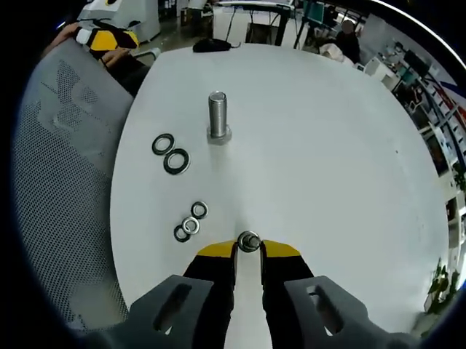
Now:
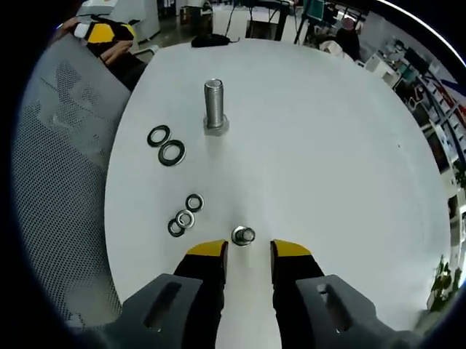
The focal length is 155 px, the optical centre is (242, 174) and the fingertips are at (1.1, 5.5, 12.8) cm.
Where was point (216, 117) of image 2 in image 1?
[219, 128]
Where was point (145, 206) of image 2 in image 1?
[151, 212]
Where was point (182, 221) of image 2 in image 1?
[188, 227]
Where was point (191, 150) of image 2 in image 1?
[195, 159]
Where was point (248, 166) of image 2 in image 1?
[250, 175]
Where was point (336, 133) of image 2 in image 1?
[334, 140]
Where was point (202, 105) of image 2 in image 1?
[205, 114]
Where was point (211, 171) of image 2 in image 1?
[215, 179]
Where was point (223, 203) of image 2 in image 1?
[227, 210]
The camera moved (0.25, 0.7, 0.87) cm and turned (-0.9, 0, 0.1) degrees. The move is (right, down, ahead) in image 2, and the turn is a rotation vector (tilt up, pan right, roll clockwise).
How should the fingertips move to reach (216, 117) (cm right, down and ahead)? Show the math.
Same point in image 1: (219, 128)
Lens distortion: small
Without the rotation = (219, 128) rotated by (0.9, 0, -0.1) degrees = (219, 125)
Parallax in y = 125 - 117 = 8 px, too small to triangulate
Depth by eye ≈ 16.7 cm
Right of the camera ≈ -2.9 cm
Down from the camera ≈ -6.5 cm
Offset = (right, down, depth) - fingertips = (-2.9, -6.5, 16.7) - (1.1, 5.5, 12.8) = (-4.0, -12.0, 3.9) cm
Between the fingers? no
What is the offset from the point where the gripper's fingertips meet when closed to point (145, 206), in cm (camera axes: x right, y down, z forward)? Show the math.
Same point in image 1: (151, 212)
Lens distortion: too large to triangulate
Depth by eye ≈ 14.5 cm
Right of the camera ≈ -10.7 cm
Down from the camera ≈ 3.6 cm
Offset = (right, down, depth) - fingertips = (-10.7, 3.6, 14.5) - (1.1, 5.5, 12.8) = (-11.8, -1.9, 1.7) cm
Between the fingers? no
